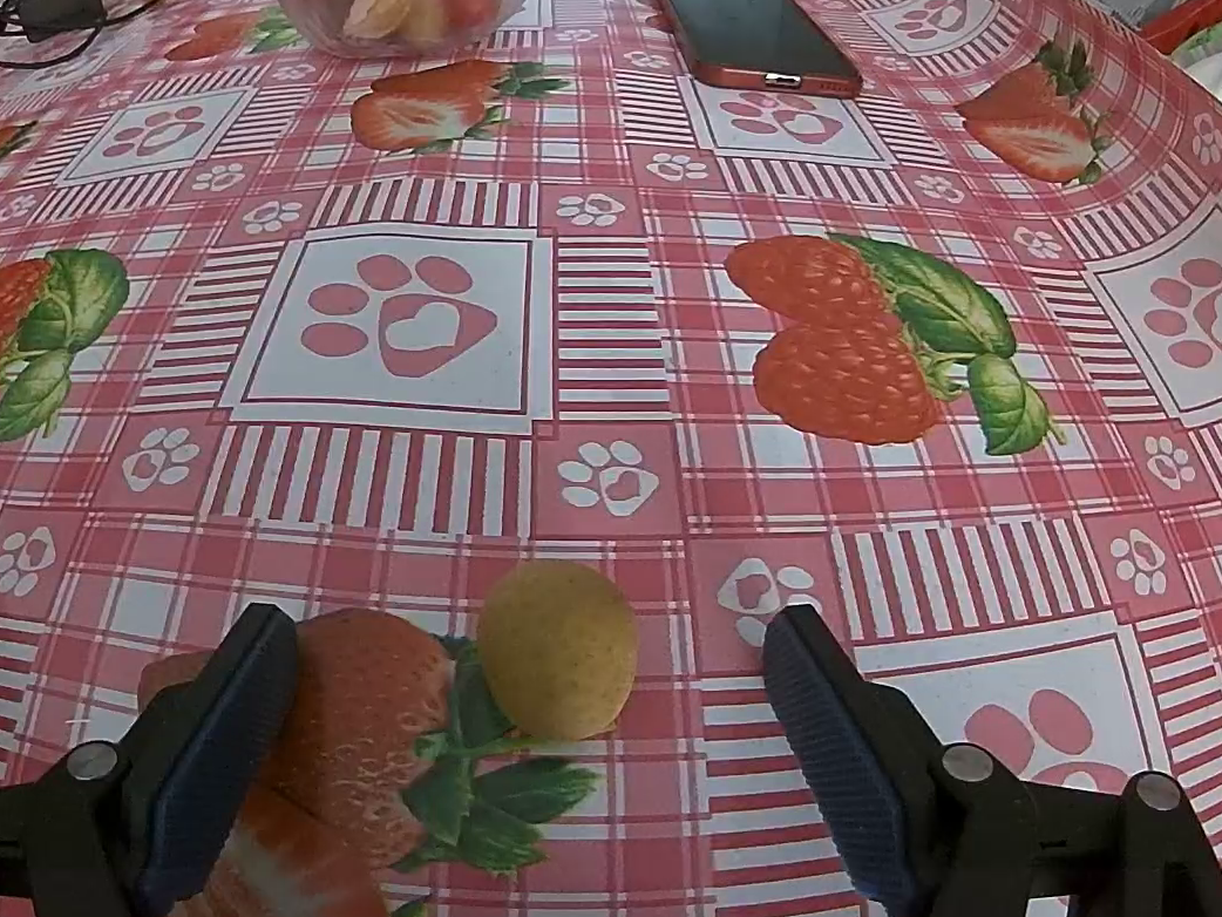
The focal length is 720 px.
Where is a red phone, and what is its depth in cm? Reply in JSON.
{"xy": [740, 31], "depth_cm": 28.7}
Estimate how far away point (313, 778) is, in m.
0.104
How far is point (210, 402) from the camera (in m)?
0.157
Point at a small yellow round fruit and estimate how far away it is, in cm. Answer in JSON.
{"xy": [557, 639], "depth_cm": 10.1}
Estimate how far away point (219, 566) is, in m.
0.129
